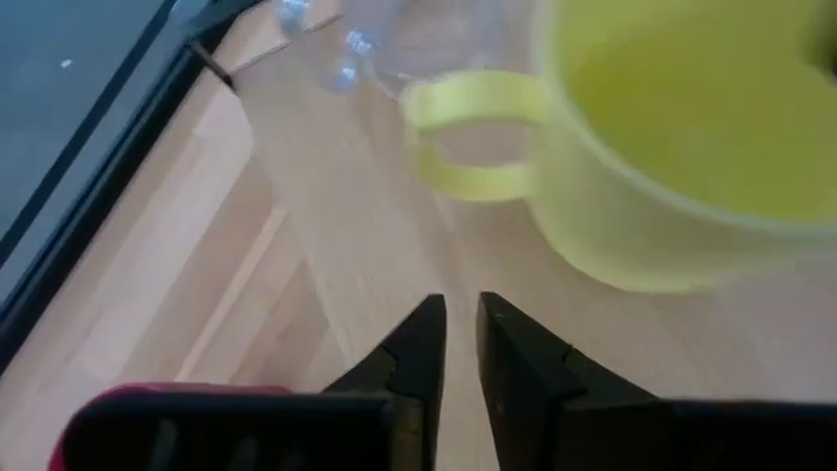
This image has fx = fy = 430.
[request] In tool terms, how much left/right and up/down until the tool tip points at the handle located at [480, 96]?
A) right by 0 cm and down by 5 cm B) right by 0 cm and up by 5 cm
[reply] B
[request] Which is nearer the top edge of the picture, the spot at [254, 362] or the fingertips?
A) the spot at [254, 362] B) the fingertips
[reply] B
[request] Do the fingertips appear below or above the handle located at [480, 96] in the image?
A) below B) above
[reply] A
